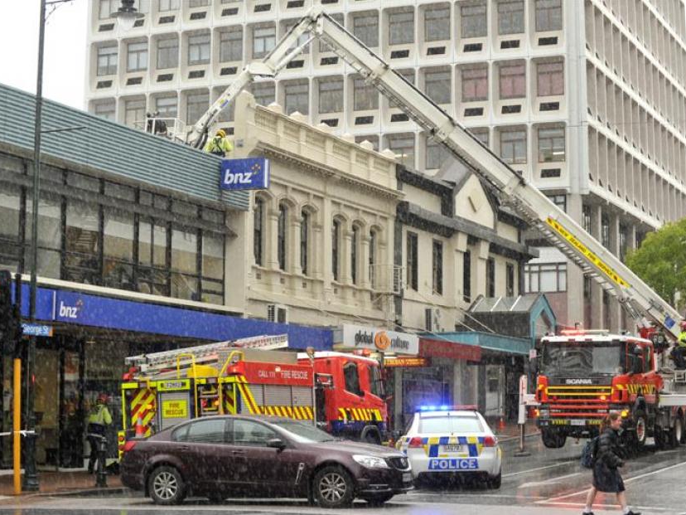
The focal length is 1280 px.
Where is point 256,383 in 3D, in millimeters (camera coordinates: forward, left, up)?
(25274, 1705, -2480)

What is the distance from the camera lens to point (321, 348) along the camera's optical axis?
114ft

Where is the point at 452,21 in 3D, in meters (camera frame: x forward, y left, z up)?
(72.60, -6.19, 13.28)

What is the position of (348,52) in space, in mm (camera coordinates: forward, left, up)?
(38132, -160, 6073)

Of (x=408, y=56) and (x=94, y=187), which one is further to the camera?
(x=408, y=56)

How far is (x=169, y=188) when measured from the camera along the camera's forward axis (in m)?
32.8

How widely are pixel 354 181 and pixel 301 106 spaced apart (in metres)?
35.6

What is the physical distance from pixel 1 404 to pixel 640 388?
15.6 meters

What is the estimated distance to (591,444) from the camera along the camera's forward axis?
18.3m

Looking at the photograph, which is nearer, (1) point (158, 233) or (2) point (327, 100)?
(1) point (158, 233)

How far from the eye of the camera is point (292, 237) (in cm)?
3870

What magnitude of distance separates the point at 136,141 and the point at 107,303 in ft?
19.5

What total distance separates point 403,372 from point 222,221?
1205 centimetres

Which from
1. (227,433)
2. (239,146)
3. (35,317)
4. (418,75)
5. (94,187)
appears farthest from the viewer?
(418,75)

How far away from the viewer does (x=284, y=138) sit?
3820cm

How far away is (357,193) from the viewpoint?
42.5 m

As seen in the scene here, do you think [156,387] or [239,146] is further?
[239,146]

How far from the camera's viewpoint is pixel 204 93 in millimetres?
76943

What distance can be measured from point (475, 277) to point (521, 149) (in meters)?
21.7

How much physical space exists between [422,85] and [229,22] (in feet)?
41.0

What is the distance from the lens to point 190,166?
3369 centimetres

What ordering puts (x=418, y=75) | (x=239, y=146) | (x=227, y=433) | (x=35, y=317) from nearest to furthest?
(x=227, y=433) → (x=35, y=317) → (x=239, y=146) → (x=418, y=75)

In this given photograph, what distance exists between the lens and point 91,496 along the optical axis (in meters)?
23.1
